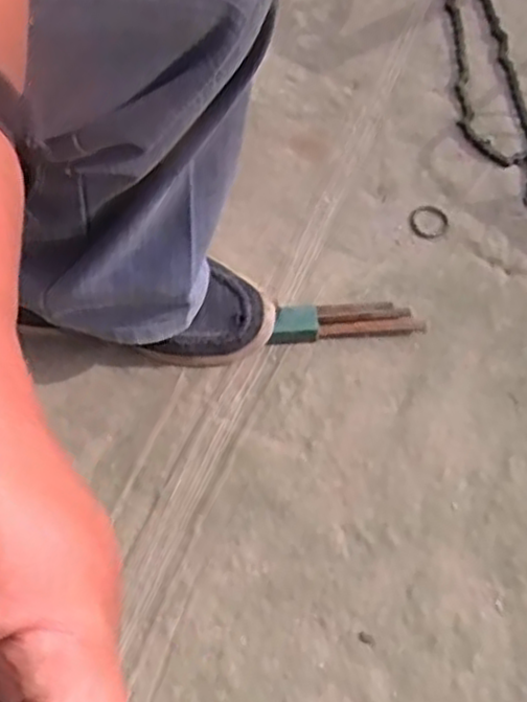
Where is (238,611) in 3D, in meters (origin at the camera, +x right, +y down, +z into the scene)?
(-0.020, 0.209, 0.642)

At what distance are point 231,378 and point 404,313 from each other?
0.168 metres

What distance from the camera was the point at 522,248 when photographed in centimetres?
73.9

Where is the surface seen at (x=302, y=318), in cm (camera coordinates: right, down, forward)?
(3.6, -2.9, 71.6)

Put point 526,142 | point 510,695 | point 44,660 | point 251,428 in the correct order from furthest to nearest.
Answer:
point 526,142
point 251,428
point 510,695
point 44,660

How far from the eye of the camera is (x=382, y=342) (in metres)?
0.717

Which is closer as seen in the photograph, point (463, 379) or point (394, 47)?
point (463, 379)

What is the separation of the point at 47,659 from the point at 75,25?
0.802ft

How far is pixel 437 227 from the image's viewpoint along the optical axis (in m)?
0.762

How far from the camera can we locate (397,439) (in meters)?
0.690

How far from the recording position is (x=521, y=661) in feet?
2.035

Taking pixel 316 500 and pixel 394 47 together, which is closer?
pixel 316 500

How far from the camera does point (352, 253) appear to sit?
74.7cm

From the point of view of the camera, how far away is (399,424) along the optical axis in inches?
27.28

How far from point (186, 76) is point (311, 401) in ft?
1.293

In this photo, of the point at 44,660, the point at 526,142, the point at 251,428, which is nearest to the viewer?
the point at 44,660

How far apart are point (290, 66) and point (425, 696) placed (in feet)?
2.051

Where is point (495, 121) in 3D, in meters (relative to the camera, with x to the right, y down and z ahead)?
(0.231, -0.229, 0.783)

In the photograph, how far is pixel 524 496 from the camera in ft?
2.190

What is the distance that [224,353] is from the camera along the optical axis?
68.9cm

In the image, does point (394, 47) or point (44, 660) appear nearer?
point (44, 660)

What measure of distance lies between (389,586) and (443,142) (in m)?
0.436

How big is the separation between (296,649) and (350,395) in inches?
8.40
